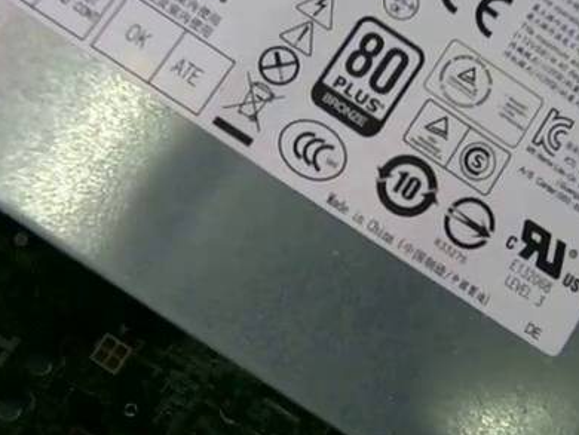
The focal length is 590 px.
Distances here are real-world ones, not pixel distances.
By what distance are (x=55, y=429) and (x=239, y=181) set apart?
0.559 feet

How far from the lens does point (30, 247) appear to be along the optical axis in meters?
0.206

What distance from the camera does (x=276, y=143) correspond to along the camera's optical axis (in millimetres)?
66

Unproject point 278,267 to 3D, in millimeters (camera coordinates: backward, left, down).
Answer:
(-65, 1, 5)

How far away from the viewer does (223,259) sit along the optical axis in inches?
2.55

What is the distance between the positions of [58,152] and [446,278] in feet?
0.145

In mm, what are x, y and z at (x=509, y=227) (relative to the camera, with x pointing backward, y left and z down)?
(-65, -25, 1)

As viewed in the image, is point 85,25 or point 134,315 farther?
point 134,315

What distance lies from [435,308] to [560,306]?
15mm

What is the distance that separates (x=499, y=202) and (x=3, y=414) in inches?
7.54

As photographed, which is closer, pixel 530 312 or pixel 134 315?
pixel 530 312

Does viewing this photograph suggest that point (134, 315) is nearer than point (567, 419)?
No

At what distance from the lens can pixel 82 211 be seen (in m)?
0.065

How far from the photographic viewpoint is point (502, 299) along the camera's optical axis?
0.211 feet

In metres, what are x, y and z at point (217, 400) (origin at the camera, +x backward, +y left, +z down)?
(-0.204, 0.024, 0.062)

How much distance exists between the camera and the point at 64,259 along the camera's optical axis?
0.206 m

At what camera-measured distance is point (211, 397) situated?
0.204 m

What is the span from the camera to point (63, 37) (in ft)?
0.218

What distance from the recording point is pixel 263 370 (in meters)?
0.064
